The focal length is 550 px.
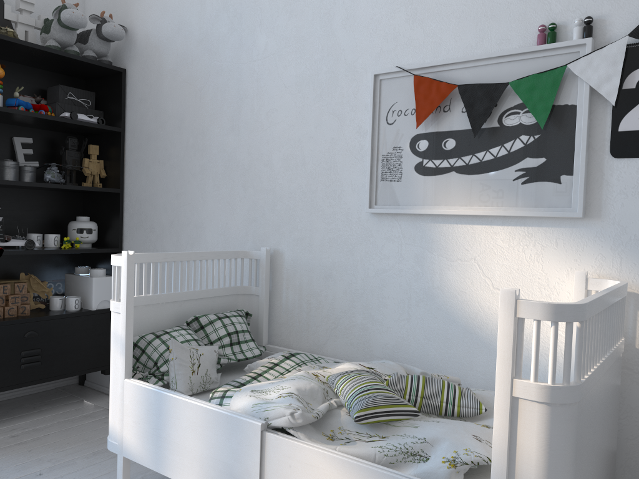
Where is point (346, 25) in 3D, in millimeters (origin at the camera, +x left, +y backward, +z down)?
(-99, -2016, -797)

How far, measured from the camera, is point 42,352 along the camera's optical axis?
8.27 feet

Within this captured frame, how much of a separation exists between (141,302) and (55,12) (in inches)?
59.1

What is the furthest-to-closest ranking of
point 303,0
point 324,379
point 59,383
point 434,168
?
point 59,383
point 303,0
point 434,168
point 324,379

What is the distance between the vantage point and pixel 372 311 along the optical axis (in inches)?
77.3

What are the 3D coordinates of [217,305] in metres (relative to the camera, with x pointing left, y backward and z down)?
(0.40, -2.16, 0.24)

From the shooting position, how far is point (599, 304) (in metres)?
1.10

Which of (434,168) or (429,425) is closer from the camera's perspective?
(429,425)

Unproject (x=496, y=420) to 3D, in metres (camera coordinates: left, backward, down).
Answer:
(-0.33, -1.02, 0.32)

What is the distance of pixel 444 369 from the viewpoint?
181 centimetres

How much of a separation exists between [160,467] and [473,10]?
66.0 inches

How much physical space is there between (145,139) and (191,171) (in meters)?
0.39

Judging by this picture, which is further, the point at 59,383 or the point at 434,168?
the point at 59,383

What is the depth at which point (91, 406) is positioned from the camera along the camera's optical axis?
270 cm

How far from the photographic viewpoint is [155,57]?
267 cm

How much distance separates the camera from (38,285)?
8.78 ft

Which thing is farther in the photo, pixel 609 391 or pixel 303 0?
pixel 303 0

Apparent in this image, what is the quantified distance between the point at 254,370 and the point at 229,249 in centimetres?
76

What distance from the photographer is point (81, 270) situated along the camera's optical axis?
2845mm

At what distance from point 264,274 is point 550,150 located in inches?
45.0

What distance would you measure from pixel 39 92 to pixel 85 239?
0.78 m

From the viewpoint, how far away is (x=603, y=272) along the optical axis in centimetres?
153

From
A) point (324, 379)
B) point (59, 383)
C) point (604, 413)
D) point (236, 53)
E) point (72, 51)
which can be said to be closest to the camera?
point (604, 413)
